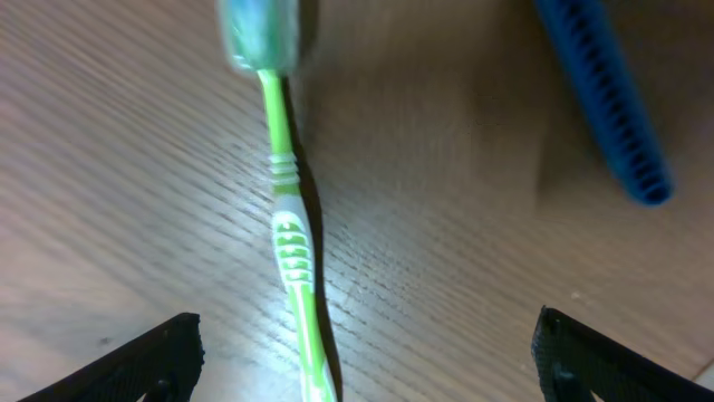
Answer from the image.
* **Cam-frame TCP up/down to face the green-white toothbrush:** up
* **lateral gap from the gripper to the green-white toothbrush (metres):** left by 0.027
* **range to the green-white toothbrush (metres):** 0.100
